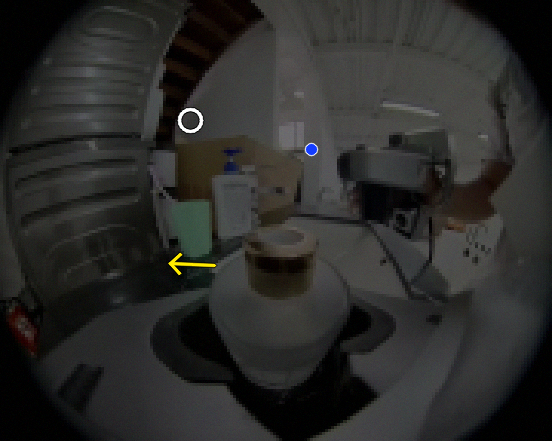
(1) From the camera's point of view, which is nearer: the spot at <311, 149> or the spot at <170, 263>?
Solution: the spot at <170, 263>
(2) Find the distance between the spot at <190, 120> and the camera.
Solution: 1.241 meters
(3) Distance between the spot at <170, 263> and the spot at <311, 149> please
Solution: 1.829 meters
